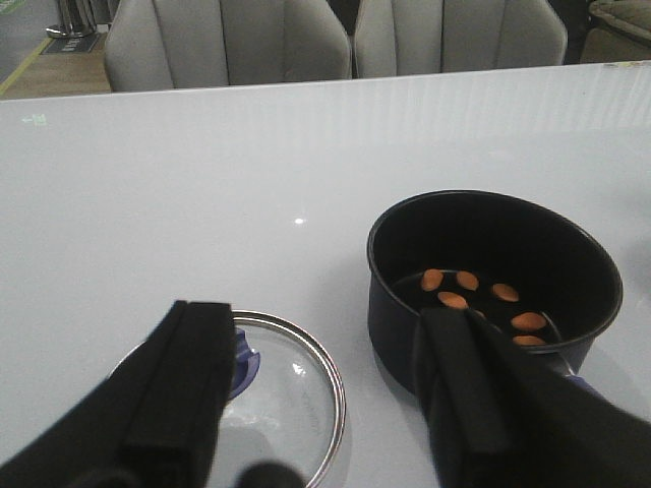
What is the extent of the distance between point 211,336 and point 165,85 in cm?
102.2

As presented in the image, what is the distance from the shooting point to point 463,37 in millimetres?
1152

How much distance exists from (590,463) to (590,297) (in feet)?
1.081

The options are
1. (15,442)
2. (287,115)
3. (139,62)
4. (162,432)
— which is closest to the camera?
(162,432)

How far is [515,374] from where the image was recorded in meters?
0.081

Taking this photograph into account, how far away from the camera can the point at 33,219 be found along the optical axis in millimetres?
529

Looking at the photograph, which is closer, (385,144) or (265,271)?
(265,271)

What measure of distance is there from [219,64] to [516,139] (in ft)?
2.175

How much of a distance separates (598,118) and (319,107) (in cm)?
42.2

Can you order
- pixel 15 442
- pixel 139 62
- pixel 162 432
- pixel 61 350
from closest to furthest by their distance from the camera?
pixel 162 432 < pixel 15 442 < pixel 61 350 < pixel 139 62

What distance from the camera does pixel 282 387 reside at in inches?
14.46

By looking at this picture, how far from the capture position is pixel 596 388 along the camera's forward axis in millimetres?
366

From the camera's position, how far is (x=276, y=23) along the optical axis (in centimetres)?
104.6

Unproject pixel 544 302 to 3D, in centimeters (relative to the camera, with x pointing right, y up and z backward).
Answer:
(17.8, -6.6, -40.9)

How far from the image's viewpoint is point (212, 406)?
88mm

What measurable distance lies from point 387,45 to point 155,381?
1103 mm

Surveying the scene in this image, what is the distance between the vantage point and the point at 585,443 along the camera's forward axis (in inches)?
2.58

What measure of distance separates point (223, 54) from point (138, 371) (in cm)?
108.3

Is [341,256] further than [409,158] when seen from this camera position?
No

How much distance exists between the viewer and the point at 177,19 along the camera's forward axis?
100.3cm

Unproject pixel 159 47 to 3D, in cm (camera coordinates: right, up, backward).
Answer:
(-33.1, 34.5, -99.4)

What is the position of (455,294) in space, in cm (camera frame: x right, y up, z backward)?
(11.1, -6.3, -43.1)

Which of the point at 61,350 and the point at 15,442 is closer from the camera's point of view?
the point at 15,442
